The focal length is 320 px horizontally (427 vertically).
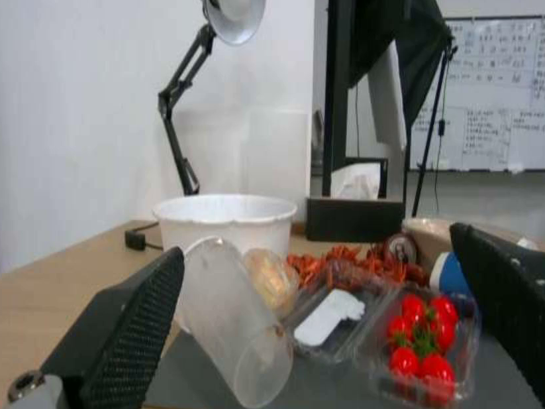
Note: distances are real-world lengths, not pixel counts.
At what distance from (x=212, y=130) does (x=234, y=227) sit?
1.586ft

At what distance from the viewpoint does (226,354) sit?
0.255m

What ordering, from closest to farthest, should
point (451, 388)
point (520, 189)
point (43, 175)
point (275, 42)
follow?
point (451, 388)
point (275, 42)
point (43, 175)
point (520, 189)

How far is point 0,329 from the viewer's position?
379 millimetres

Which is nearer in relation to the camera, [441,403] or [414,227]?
[441,403]

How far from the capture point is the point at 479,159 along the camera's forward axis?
2.437 metres

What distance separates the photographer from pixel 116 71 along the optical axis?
864 millimetres

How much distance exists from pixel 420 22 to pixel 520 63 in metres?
1.639

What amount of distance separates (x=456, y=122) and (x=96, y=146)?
8.095ft

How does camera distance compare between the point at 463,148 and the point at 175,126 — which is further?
the point at 463,148

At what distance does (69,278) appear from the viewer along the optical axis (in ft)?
1.724

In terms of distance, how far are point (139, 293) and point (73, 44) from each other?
972 millimetres

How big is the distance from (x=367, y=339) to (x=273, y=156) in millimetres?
540

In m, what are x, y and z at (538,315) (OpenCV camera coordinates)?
(0.062, 0.019, 0.071)

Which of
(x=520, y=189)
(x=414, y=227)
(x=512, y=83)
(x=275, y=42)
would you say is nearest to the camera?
(x=414, y=227)

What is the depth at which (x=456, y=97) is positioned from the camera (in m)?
2.405

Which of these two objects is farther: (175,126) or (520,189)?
(520,189)

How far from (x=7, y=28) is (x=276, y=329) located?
1.021 meters

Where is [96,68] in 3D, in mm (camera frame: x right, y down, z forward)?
(-461, -267, 868)

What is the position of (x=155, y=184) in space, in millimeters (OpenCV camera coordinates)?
(-316, -39, 889)

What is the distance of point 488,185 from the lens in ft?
8.971

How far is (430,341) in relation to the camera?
0.314m

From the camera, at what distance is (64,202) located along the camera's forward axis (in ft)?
3.018
